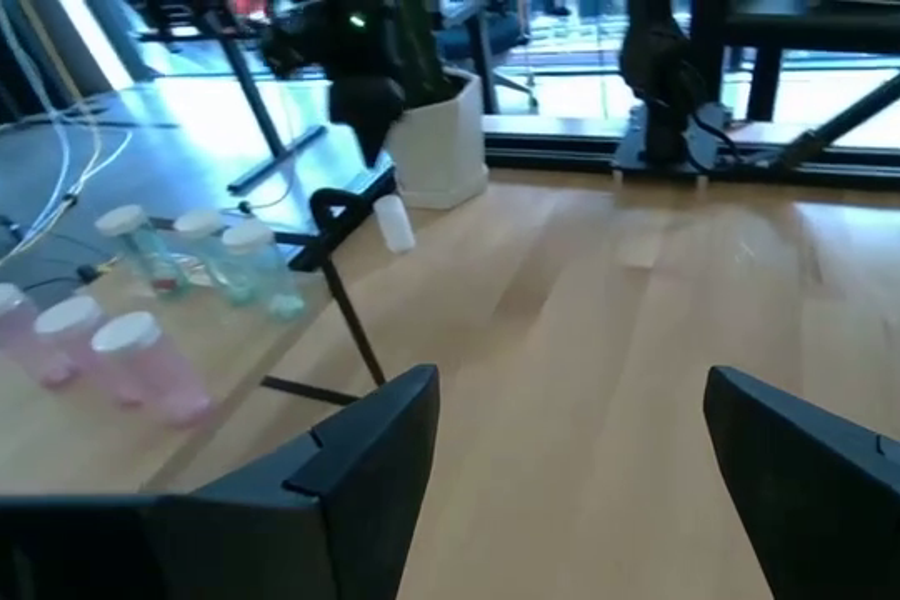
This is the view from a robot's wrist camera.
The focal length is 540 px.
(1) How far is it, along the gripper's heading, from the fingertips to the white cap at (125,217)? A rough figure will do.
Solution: around 25cm
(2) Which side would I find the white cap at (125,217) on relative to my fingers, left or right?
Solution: left
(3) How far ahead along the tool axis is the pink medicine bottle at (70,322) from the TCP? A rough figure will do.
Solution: around 15cm
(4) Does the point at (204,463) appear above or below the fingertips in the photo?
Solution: below
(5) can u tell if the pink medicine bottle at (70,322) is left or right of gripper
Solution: left
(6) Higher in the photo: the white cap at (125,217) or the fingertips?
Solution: the white cap at (125,217)
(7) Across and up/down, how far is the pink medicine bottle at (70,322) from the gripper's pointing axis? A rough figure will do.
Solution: left 23cm, then down 4cm
